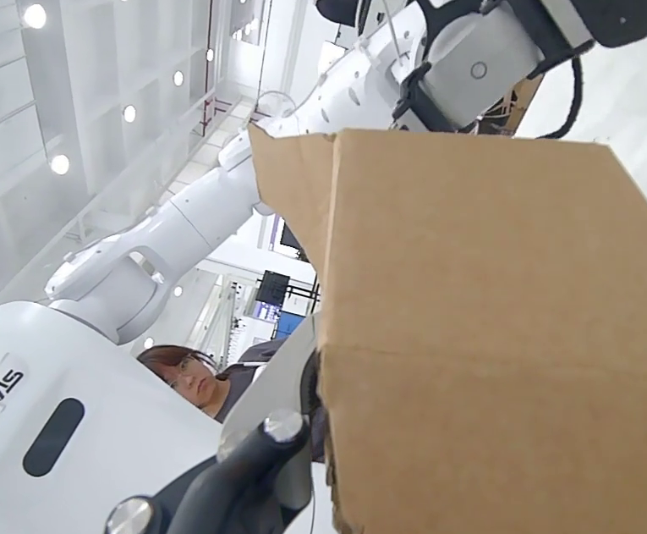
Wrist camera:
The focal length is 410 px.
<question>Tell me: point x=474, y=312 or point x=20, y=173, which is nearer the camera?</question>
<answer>Point x=474, y=312.</answer>
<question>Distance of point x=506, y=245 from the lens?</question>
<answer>About 84mm from the camera.</answer>
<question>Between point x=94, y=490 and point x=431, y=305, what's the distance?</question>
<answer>Close to 378mm.</answer>
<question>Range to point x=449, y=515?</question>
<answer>Its depth is about 53mm.</answer>
